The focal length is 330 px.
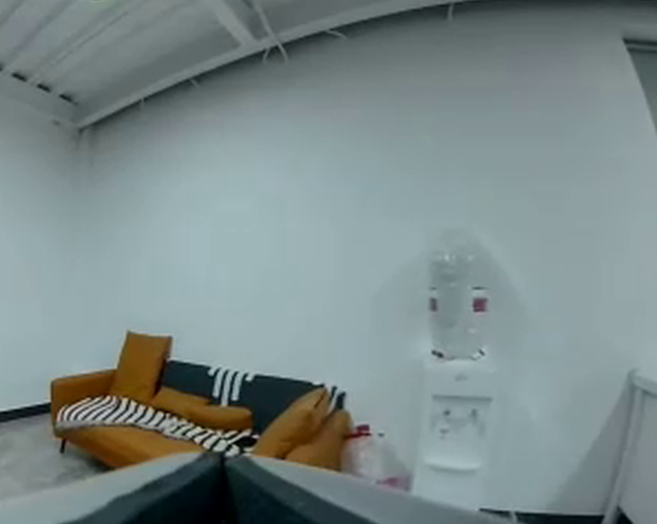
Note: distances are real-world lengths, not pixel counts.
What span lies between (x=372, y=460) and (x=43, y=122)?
3.75 metres

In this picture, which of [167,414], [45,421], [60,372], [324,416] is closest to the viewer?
[324,416]

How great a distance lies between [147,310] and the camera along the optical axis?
228.2cm

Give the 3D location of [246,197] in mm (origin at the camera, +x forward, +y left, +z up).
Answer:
(2136, 515, 424)

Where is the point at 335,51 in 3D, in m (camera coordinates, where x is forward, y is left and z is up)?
(2.070, -0.107, 1.352)

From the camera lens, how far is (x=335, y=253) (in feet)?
6.39

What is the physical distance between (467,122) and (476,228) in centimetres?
57.3

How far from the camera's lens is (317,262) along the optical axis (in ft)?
6.47

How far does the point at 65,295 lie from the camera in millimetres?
2465

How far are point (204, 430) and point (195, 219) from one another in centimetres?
141.2

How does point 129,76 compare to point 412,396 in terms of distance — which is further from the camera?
point 129,76

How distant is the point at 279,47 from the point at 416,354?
82.09 inches

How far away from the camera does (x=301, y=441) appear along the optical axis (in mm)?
1266

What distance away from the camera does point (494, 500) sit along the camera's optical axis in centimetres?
156.5

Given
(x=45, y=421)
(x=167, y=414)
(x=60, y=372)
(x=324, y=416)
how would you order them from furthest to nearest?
(x=60, y=372), (x=45, y=421), (x=167, y=414), (x=324, y=416)

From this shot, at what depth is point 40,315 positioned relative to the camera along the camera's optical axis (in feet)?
7.27

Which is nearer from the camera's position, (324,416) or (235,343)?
(324,416)

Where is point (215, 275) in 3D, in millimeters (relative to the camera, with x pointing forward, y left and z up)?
(2143, 738, -84)

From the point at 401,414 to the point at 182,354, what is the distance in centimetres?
148.6

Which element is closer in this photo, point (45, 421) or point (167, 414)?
point (167, 414)

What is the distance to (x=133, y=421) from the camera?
5.226ft

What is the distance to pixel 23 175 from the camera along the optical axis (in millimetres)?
2113

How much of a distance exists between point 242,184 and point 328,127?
0.66m
